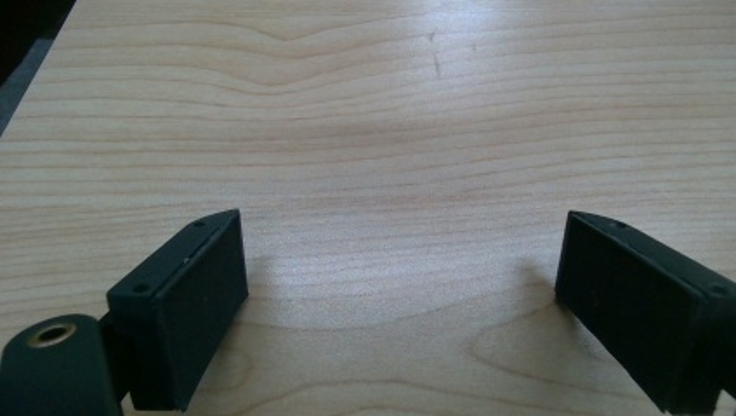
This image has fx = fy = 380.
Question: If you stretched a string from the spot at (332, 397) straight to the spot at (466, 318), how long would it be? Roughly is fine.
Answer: 38 mm

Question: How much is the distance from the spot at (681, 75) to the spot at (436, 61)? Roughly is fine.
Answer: 90 mm

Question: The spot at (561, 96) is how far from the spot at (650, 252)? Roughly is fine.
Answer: 83 mm

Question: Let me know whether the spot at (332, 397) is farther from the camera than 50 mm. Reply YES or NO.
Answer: YES

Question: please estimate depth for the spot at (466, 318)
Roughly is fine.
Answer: 97 mm

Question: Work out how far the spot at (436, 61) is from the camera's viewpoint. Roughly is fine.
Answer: 141 mm

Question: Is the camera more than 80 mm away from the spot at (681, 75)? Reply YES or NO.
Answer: YES

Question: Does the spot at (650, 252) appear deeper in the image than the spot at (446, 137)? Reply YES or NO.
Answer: NO

